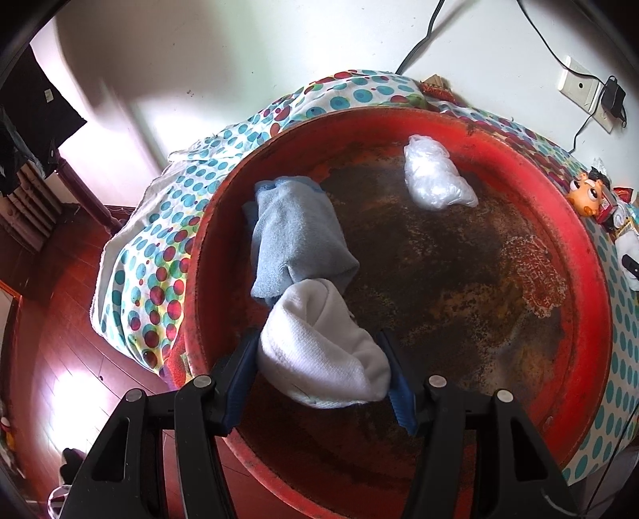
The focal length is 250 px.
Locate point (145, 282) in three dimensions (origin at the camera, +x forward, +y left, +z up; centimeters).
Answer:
(28.1, 24.0, -1.6)

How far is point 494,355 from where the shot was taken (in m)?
0.12

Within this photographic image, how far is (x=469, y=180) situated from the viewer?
0.642 ft

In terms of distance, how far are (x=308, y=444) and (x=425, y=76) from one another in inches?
19.25

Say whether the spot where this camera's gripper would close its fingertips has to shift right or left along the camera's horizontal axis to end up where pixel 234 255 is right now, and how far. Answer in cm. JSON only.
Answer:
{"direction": "left", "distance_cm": 5.4}

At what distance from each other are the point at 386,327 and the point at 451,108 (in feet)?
1.15

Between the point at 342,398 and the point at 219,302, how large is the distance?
0.09 m

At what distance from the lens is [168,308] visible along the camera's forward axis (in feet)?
0.92

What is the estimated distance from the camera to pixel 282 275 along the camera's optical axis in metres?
0.11

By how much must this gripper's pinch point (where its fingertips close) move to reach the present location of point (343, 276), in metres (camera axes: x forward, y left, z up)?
(0.005, -0.014, 0.032)

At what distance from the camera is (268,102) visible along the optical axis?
40.9 cm

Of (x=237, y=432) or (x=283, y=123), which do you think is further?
(x=283, y=123)

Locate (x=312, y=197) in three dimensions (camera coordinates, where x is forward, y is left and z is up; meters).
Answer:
(0.143, 0.003, 0.044)

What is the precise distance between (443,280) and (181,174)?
0.53 m

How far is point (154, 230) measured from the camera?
1.090 feet

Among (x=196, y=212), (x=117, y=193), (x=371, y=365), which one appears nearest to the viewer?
(x=371, y=365)

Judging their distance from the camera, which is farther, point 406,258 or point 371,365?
point 406,258

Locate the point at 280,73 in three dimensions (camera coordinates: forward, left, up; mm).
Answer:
(344, 70, 368)

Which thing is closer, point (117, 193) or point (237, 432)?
point (237, 432)

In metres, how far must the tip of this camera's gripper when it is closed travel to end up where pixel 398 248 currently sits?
0.08

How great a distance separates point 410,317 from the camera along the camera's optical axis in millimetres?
140

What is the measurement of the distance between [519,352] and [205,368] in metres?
0.19

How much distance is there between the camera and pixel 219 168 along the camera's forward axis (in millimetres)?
415

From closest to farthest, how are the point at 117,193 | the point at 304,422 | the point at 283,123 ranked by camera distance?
1. the point at 304,422
2. the point at 283,123
3. the point at 117,193

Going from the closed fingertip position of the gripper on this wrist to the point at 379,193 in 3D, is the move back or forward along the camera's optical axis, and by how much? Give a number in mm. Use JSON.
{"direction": "forward", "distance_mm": 58}

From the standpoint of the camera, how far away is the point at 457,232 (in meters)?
0.17

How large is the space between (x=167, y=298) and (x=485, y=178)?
40.2 cm
